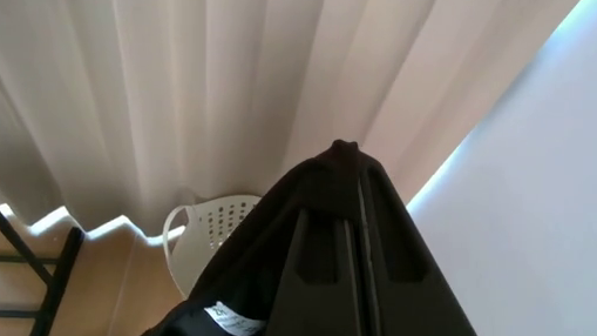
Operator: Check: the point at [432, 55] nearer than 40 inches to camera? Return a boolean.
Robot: True
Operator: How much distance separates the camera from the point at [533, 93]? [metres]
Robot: About 0.697 metres
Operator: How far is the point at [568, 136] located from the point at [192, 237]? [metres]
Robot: About 0.939 metres
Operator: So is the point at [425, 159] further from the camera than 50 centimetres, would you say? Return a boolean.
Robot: True
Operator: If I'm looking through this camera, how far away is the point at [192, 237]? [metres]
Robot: About 1.114 metres
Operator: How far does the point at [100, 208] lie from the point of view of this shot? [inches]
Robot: About 48.7 inches
